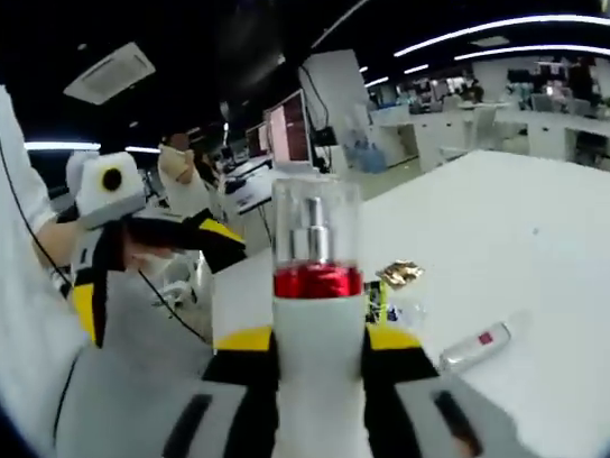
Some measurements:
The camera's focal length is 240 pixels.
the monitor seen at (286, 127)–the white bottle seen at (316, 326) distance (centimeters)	77.3
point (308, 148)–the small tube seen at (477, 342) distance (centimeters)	61.5
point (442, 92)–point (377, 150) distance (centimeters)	266.7
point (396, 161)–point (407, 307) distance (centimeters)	364.7
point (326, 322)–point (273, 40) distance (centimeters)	58.7
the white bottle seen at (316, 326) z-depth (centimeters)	8.8
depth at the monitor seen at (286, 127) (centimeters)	75.4
